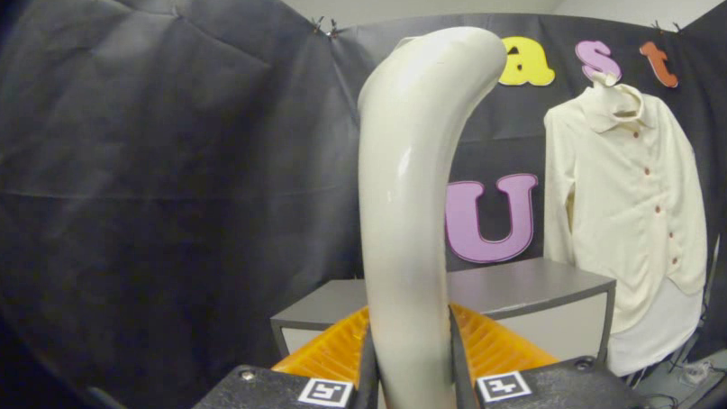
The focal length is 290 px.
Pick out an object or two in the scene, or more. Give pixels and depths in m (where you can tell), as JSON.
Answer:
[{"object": "cream button-front shirt", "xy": [629, 204], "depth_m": 0.414}, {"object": "grey table", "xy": [525, 289], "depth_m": 0.389}, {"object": "black cloth wall", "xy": [156, 186]}, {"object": "garment steamer", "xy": [408, 222]}]

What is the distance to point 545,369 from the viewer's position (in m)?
0.062

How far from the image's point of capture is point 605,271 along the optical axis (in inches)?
15.91

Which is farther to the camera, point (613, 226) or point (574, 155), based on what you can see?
point (574, 155)

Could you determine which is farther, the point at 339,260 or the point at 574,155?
the point at 339,260

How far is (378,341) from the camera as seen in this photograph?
0.107 metres

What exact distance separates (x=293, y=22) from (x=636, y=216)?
1.108 metres

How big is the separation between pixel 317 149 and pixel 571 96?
86.0 centimetres

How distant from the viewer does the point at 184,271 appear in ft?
1.447

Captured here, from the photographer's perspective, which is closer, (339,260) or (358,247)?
(339,260)

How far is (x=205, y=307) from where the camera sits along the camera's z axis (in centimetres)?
46.7

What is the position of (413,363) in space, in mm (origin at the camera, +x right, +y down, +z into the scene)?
(16, 71, 97)

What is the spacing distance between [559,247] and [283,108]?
75.0cm

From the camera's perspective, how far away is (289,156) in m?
0.693

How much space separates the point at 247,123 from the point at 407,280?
609 mm

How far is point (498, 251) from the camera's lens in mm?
821

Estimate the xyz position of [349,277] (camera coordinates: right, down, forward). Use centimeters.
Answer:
(-3.9, 21.1, 73.3)

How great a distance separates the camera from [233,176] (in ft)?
1.841
